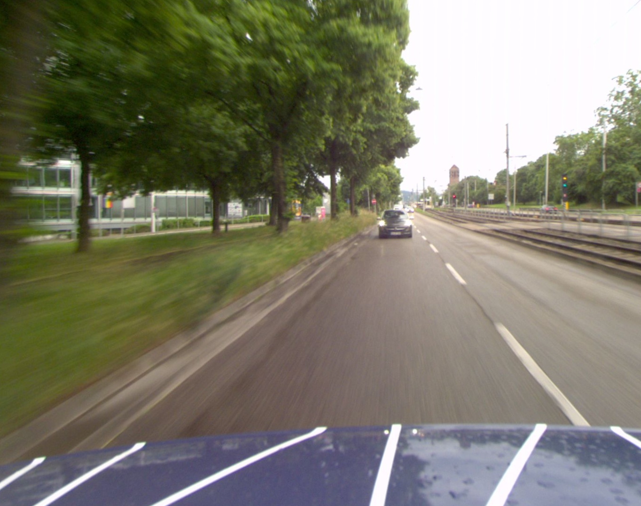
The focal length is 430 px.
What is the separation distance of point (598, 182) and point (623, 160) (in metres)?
3.91

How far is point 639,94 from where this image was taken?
53704mm

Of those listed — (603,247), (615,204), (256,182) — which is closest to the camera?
(603,247)

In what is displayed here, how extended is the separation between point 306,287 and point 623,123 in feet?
204

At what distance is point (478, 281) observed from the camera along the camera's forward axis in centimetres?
819

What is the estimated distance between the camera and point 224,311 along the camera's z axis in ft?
19.1

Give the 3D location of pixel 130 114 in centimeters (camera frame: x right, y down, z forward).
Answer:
(-464, -354, 1158)

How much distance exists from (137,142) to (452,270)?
12101mm

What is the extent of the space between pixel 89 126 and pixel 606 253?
14230 mm

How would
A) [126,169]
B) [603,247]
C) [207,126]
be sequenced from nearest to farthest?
[603,247] < [207,126] < [126,169]

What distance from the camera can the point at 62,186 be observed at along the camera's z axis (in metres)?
60.9

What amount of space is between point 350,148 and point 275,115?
24.5ft

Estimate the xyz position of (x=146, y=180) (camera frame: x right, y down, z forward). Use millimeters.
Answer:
(-8003, -3568, 22029)

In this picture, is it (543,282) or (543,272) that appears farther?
(543,272)

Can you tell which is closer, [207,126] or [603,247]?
[603,247]

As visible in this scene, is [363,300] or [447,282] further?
[447,282]

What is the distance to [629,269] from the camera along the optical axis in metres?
8.54

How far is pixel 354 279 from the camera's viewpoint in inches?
391

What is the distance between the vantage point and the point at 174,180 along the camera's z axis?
19057 mm

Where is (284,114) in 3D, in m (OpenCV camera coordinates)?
(-1.00, -4.26, 13.21)

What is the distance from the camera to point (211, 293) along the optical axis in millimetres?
5508

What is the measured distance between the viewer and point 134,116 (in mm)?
11387

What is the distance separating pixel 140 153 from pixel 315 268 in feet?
33.3
